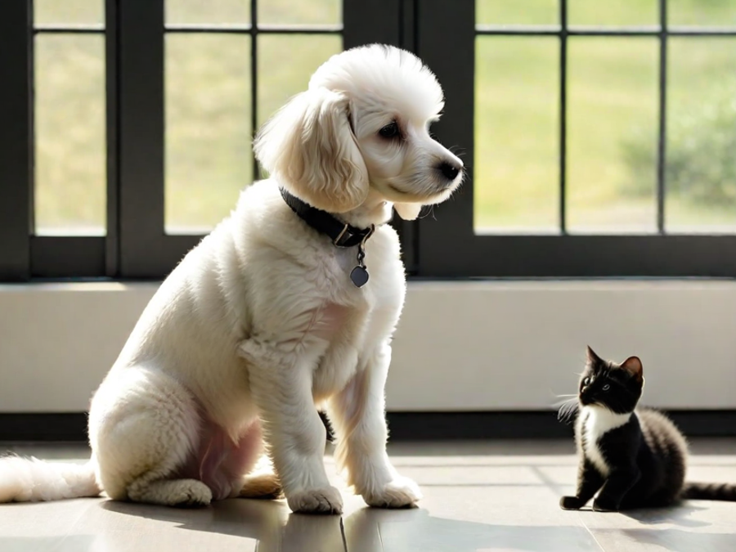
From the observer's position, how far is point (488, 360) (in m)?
3.01

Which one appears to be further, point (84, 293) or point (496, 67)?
point (496, 67)

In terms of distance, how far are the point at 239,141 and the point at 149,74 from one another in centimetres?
33

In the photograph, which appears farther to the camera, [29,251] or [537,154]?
[537,154]

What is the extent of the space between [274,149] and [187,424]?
23.8 inches

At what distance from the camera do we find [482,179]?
4.47m

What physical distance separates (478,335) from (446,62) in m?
0.80

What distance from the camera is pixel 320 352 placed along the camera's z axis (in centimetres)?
212

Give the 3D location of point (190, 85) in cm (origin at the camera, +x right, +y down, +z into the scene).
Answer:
(-53, -56, 313)

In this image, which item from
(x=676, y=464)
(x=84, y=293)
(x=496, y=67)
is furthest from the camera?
(x=496, y=67)

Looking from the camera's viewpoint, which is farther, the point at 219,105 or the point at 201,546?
the point at 219,105

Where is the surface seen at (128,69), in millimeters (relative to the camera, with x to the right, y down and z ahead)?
(-689, -594, 3054)

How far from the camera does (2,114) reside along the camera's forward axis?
10.1ft

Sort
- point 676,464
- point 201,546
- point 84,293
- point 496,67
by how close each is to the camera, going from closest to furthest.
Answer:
point 201,546 → point 676,464 → point 84,293 → point 496,67

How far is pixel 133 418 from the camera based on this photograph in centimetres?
215

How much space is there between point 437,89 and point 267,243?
1.50ft

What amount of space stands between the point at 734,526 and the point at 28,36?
7.52 ft

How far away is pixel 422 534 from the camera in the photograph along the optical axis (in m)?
2.01

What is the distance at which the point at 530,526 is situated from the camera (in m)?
2.09

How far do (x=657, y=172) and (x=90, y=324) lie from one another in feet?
5.63

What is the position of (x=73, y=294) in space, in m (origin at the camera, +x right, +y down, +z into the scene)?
(-0.82, 0.05, 2.96)

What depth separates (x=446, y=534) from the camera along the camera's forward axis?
2016mm

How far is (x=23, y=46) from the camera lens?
3.06 metres
